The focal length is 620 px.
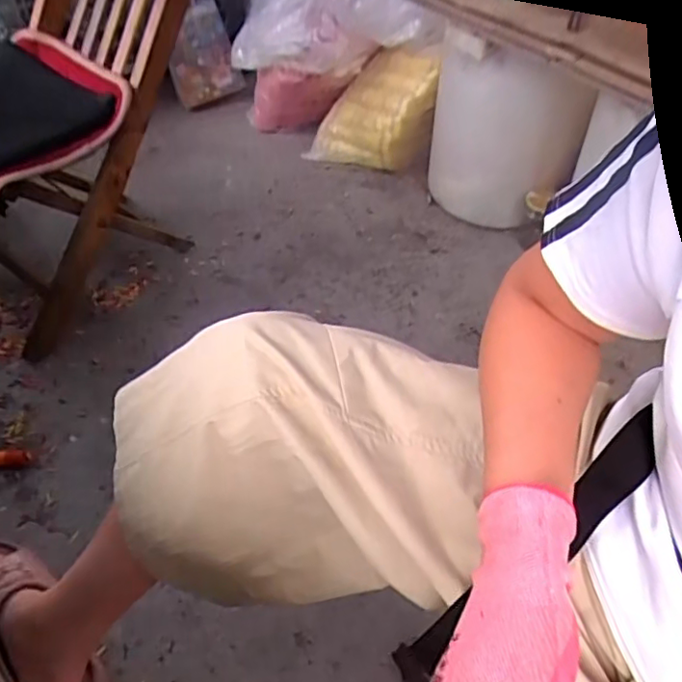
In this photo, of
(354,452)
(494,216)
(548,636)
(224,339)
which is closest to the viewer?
(548,636)

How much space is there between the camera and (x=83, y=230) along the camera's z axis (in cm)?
101.5

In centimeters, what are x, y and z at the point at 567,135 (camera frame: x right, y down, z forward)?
(45.2, -41.0, 123.4)

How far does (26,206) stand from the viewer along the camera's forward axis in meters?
1.135

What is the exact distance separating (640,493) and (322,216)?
43.45 inches

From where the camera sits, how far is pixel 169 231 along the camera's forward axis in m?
1.250

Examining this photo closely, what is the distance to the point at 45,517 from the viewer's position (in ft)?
3.088

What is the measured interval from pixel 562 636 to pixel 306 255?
3.657ft

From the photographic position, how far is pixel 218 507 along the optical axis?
54.7cm

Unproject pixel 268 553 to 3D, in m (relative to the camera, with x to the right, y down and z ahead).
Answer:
(-0.070, 0.204, 0.595)

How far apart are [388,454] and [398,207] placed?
1.039 m

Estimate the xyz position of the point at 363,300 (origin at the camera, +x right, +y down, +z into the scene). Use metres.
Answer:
(0.045, -0.082, 1.239)

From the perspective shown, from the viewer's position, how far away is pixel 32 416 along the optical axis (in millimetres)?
1046

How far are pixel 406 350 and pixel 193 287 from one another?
31.03 inches

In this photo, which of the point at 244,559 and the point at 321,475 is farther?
the point at 244,559

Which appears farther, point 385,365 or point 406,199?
point 406,199

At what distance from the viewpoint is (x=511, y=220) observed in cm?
134.4

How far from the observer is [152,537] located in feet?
1.807

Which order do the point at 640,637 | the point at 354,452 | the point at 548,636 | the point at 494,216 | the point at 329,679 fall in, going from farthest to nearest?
the point at 494,216 → the point at 329,679 → the point at 354,452 → the point at 640,637 → the point at 548,636

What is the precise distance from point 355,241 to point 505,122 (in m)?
0.390

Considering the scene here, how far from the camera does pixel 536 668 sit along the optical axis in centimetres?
25.0

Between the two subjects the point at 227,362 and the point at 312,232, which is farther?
the point at 312,232

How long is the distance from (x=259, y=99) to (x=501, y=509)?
1.331m
